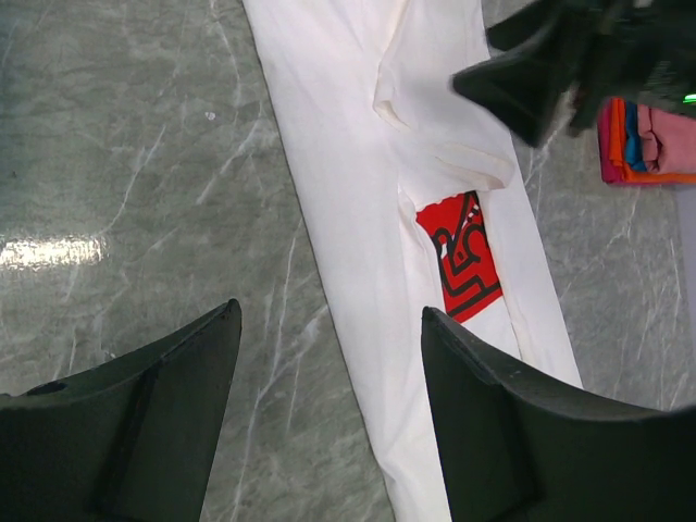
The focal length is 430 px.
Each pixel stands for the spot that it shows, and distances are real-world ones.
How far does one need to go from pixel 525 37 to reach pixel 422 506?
39.4 centimetres

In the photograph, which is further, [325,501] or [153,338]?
[325,501]

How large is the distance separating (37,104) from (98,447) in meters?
0.273

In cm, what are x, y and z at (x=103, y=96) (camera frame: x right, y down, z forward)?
(-15.9, -11.0, 27.6)

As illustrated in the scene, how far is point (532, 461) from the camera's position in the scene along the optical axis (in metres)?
0.061

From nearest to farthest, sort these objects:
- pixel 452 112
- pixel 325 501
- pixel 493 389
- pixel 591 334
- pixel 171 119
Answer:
pixel 493 389 < pixel 171 119 < pixel 325 501 < pixel 452 112 < pixel 591 334

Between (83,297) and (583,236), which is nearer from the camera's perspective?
(83,297)

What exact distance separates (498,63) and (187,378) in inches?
9.86

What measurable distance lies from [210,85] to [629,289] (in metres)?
0.617

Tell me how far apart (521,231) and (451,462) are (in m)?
0.423

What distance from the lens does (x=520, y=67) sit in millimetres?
250

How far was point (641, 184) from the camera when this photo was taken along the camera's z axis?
2.132ft

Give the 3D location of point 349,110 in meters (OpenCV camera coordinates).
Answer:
(0.003, -0.133, 0.368)

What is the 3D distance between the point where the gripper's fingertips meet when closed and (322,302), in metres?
0.202

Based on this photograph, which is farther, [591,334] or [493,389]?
[591,334]

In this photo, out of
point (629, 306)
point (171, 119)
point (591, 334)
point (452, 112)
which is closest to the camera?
point (171, 119)

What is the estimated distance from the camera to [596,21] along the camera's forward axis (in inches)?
7.71

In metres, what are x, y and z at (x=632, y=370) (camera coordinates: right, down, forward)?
(0.411, 0.153, 0.605)

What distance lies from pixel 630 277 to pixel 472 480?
0.656 metres

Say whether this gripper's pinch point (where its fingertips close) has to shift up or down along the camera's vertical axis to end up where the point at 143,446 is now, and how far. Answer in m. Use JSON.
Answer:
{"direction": "down", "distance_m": 0.017}

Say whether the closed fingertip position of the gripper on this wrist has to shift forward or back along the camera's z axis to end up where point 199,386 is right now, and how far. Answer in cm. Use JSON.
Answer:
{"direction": "back", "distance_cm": 3.9}

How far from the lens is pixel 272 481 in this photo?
12.56 inches

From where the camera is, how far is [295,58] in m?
0.344

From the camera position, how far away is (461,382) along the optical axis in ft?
0.320

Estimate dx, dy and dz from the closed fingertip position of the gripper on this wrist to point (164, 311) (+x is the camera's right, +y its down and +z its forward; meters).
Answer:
(-0.117, 0.015, 0.138)

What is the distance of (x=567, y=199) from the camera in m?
0.544

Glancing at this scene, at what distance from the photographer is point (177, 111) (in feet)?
0.984
